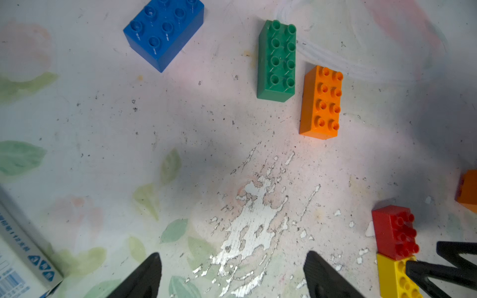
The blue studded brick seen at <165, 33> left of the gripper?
Yes
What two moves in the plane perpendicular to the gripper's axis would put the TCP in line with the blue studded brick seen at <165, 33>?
5.4 cm to the left, then 11.2 cm up
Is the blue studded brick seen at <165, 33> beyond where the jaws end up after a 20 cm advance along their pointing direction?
No
